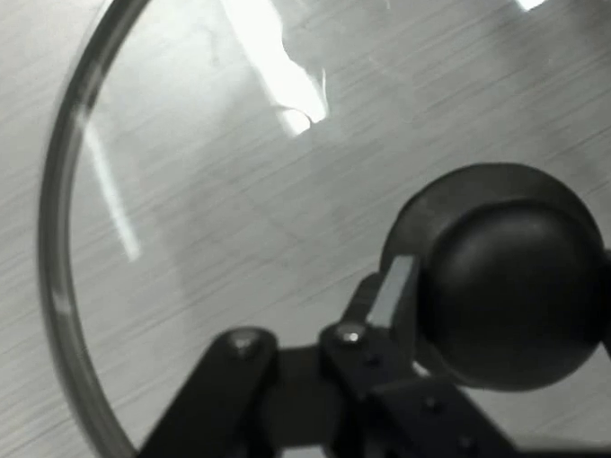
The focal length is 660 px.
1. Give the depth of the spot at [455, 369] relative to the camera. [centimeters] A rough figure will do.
15
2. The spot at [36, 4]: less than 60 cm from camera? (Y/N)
Y
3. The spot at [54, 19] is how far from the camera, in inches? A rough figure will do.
11
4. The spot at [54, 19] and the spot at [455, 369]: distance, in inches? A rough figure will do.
8
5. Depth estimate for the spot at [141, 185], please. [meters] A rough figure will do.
0.28
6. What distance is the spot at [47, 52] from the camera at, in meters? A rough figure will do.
0.28
